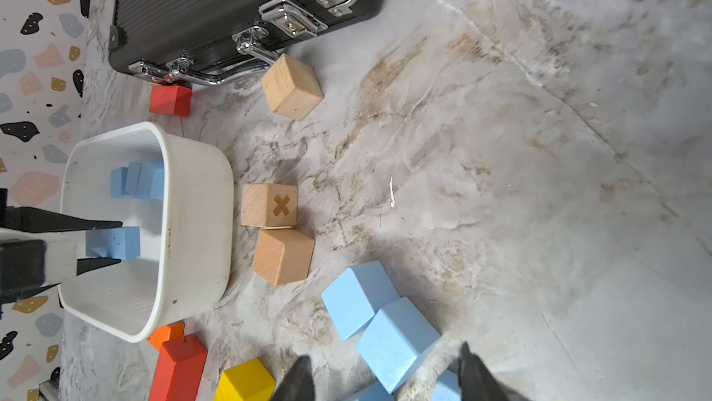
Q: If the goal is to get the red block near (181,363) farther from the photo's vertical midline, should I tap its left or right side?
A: right
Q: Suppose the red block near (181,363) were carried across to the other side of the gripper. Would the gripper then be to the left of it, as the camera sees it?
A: yes
